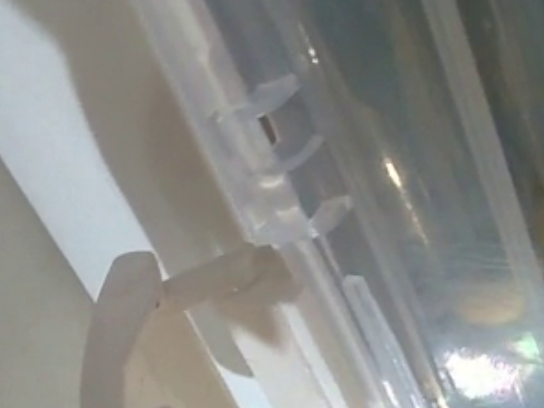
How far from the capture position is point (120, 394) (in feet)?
0.292

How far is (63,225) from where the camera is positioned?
15.3 cm

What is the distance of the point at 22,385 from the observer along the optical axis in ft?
0.483

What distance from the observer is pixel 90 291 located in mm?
160

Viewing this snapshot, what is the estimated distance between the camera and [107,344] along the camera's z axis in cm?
9.6

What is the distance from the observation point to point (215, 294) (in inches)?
4.27
